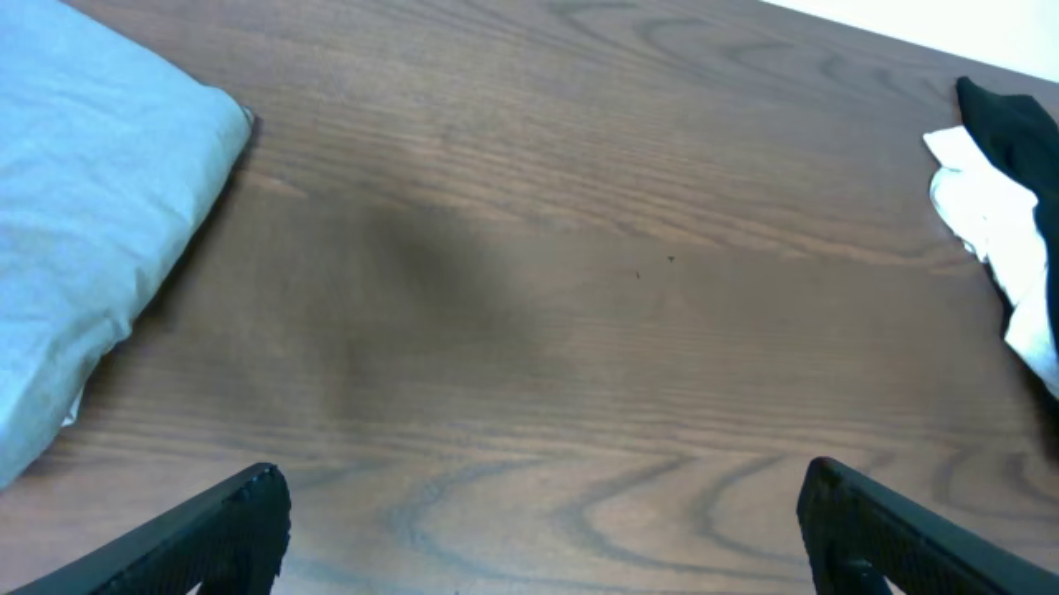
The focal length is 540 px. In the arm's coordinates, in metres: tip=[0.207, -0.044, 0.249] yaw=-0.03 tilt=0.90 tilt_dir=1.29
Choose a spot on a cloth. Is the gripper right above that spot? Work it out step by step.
Cloth: at (123, 138)
Where the gripper would land: (399, 515)
Gap right in the image ≈ -0.178 m
Gap up in the image ≈ 0.193 m
Image right, in the arm's axes = (cos(yaw), sin(yaw)) = (cos(-0.03), sin(-0.03)) = (1.000, -0.030)
Image up, in the arm's axes = (-sin(yaw), cos(yaw)) = (0.030, 1.000)
Move = gap right × image right + gap up × image up = -0.178 × (1.000, -0.030) + 0.193 × (0.030, 1.000) = (-0.172, 0.198) m
New position = tip + move = (0.207, -0.044) + (-0.172, 0.198) = (0.035, 0.154) m
Distance to move = √((-0.172)² + 0.198²) = 0.262 m
Lined up (within 0.02 m)? 0.262 ≥ 0.02, so no
